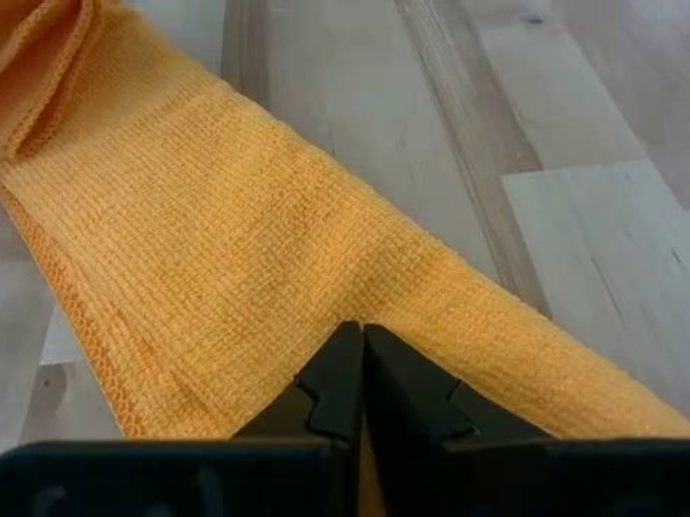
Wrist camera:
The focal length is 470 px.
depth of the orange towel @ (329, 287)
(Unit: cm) 11.5 cm
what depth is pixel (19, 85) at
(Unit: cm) 14.6 cm
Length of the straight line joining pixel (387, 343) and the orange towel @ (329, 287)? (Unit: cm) 2.6 cm
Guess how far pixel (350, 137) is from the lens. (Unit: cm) 15.4 cm
